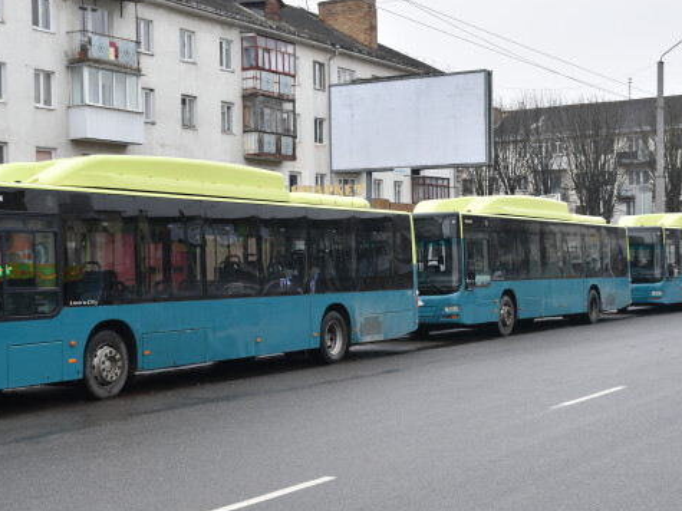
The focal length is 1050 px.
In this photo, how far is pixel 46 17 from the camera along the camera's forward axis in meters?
36.3

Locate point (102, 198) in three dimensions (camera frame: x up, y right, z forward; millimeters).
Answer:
(715, -3001, 13067)

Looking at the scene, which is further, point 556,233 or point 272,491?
point 556,233

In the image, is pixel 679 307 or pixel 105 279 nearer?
pixel 105 279

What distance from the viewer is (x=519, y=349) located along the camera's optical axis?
785 inches

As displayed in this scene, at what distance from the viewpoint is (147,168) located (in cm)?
1408

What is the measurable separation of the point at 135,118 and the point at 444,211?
19.2m

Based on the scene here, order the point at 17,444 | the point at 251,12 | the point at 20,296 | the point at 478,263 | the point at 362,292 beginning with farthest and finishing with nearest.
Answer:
the point at 251,12
the point at 478,263
the point at 362,292
the point at 20,296
the point at 17,444

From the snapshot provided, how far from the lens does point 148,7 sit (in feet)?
135

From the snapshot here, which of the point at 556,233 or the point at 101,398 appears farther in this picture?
the point at 556,233

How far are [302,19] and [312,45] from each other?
193 inches

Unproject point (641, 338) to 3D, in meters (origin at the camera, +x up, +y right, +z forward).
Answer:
(-1.73, 6.26, 22.20)

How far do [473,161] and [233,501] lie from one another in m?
30.9

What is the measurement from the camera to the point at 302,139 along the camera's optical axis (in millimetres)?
51982

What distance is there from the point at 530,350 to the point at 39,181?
10.3 metres

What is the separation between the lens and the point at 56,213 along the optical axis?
12.4 metres

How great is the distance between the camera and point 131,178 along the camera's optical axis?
13707 millimetres

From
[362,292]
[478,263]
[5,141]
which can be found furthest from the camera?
[5,141]

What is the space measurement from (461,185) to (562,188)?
913 centimetres

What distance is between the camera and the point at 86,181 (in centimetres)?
1302

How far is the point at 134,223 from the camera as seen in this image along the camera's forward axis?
1347 centimetres

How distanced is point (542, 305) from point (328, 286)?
9.85 meters

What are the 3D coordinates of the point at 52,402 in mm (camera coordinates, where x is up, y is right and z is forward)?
(-1846, -3618, 12962)
